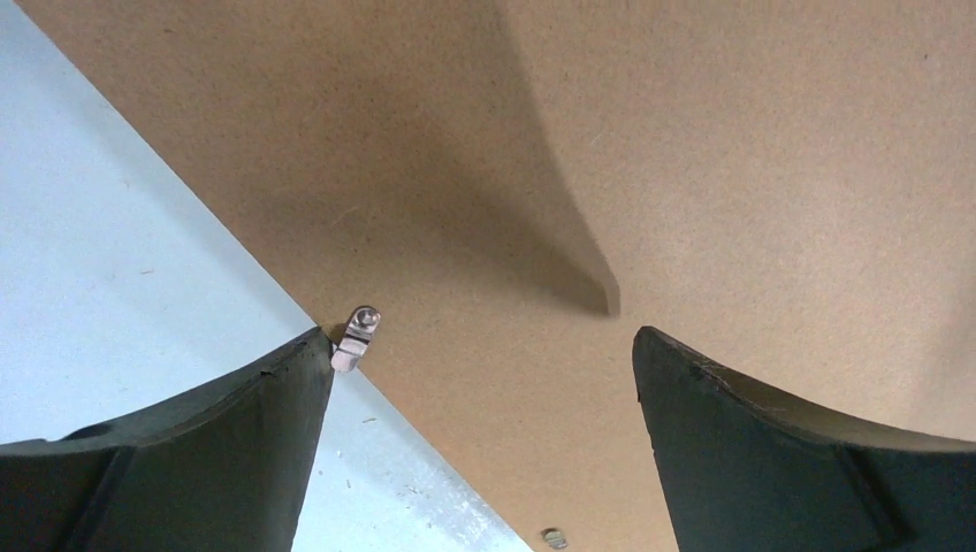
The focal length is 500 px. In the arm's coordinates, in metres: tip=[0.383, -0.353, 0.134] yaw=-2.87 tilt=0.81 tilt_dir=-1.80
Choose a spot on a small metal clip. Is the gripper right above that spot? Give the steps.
Small metal clip: pixel (364, 321)
Spot straight below the gripper: (484, 338)
Offset right in the picture ≈ -0.033 m
Offset up in the picture ≈ 0.007 m
Picture right, in the arm's axes = (cos(yaw), sin(yaw)) = (cos(-2.87), sin(-2.87)) = (-0.963, -0.268)
Picture up, in the arm's axes = (-sin(yaw), cos(yaw)) = (0.268, -0.963)
Move = offset right * picture right + offset up * picture up = -0.033 * (-0.963, -0.268) + 0.007 * (0.268, -0.963) = (0.034, 0.002) m
New position = tip + move = (0.383, -0.353) + (0.034, 0.002) = (0.417, -0.351) m
Distance to move = sqrt(0.034^2 + 0.002^2) = 0.034 m
Lined up (within 0.02 m)? 0.034 >= 0.02, so no
